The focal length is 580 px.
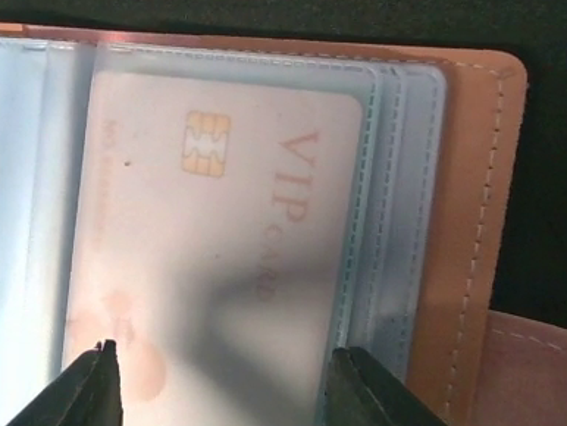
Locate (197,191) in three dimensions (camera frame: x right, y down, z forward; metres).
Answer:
(-0.016, -0.004, 0.105)

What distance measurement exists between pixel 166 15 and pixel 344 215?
56mm

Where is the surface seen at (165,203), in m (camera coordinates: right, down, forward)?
(-0.023, -0.002, 0.108)

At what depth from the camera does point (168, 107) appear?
0.349ft

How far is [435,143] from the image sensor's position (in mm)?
93

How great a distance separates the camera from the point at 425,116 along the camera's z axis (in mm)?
94

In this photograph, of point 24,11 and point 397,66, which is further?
point 24,11

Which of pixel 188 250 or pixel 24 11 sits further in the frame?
pixel 24 11

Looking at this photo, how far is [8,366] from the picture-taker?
0.414 feet

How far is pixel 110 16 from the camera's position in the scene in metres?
0.120

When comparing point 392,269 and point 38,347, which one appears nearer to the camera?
point 392,269

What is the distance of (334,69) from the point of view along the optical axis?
9.7 centimetres

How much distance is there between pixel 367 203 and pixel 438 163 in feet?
0.041

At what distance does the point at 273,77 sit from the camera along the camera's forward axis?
10.0 cm

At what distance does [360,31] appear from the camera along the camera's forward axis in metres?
0.103

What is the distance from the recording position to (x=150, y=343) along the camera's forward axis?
110mm

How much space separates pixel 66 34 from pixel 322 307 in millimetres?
80

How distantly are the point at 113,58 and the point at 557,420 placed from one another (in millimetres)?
98

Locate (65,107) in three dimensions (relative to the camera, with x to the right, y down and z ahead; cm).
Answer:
(-4.5, -2.2, 11.4)

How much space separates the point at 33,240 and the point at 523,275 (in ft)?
0.312

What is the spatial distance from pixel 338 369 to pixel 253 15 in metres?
0.066
